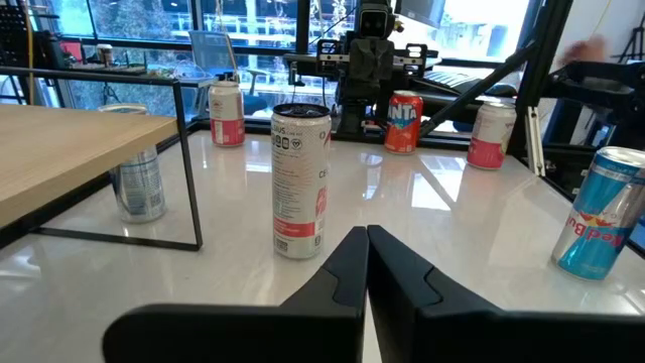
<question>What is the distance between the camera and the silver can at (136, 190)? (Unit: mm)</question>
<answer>About 383 mm</answer>
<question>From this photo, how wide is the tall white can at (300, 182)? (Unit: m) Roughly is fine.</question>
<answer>About 0.05 m</answer>
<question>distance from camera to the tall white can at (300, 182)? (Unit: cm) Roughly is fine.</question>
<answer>About 31 cm</answer>
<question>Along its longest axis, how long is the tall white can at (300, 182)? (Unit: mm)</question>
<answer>About 168 mm</answer>
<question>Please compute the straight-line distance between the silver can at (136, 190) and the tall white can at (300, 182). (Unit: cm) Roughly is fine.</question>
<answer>About 21 cm</answer>
